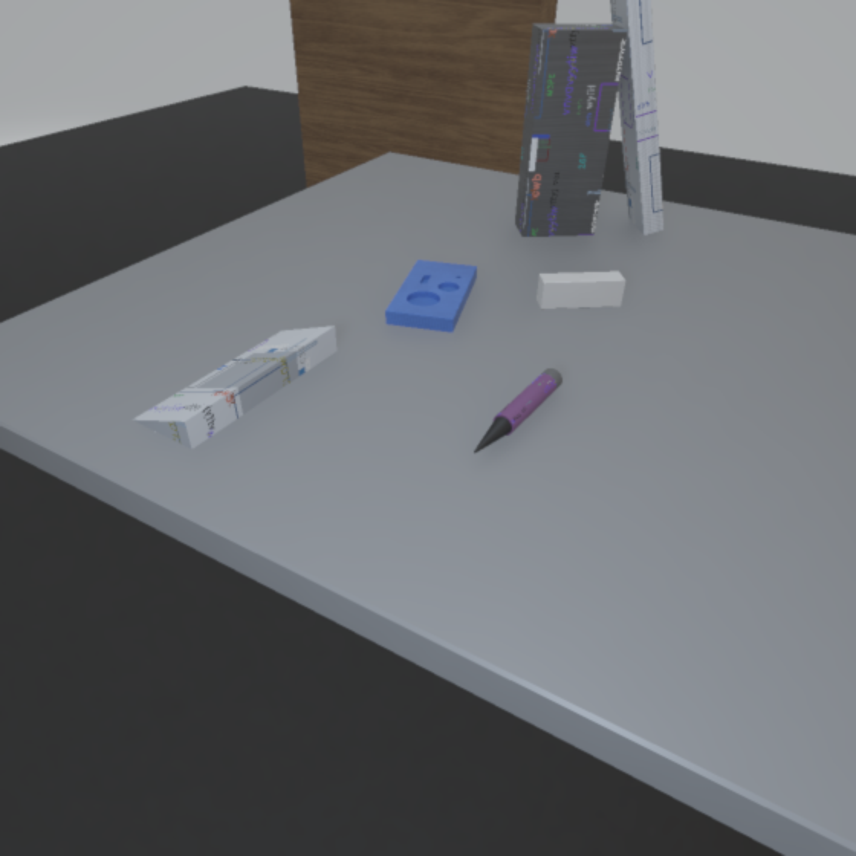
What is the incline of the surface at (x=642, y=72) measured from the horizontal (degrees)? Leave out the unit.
90
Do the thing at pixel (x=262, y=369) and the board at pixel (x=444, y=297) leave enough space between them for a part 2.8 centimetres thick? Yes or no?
Yes
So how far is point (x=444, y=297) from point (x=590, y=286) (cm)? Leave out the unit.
13.0
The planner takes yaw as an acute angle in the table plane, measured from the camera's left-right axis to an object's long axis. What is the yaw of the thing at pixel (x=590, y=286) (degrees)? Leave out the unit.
5
